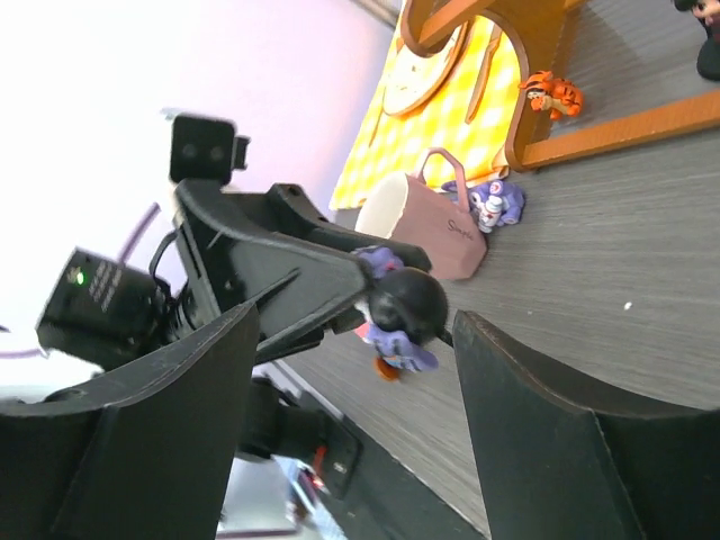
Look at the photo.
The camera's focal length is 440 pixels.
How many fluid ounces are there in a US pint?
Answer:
There are 16 US fluid ounces in a US pint.
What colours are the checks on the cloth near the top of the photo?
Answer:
The checked cloth is yellow and white.
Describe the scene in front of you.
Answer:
A tabletop holds a mug, some small toy figures, a wooden structure and a checked cloth with a round plate on it. A black robot arm with a gripper reaches in from the left, with a small toy at its jaws. Two dark gripper fingers also show along the bottom edge of the view.
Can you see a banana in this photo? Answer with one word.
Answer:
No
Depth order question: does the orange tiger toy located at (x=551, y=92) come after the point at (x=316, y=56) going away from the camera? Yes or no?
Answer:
no
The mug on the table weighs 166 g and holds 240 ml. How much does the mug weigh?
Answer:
The mug weighs 166 g.
